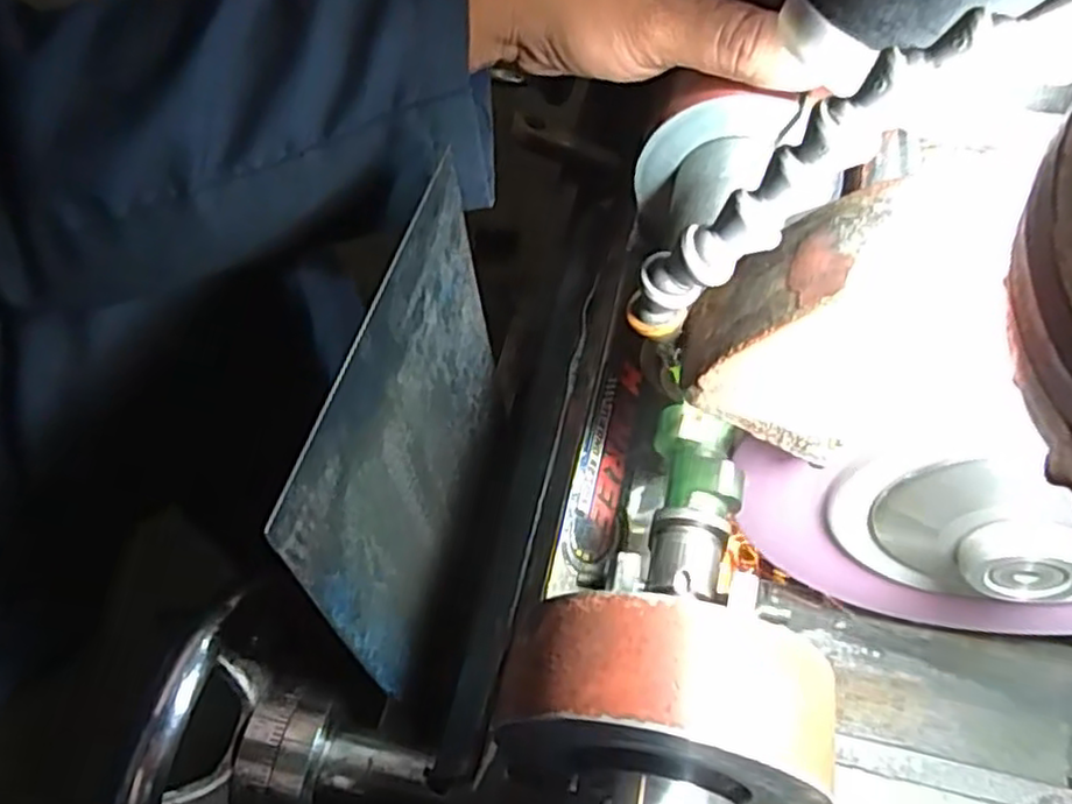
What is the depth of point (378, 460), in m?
0.35
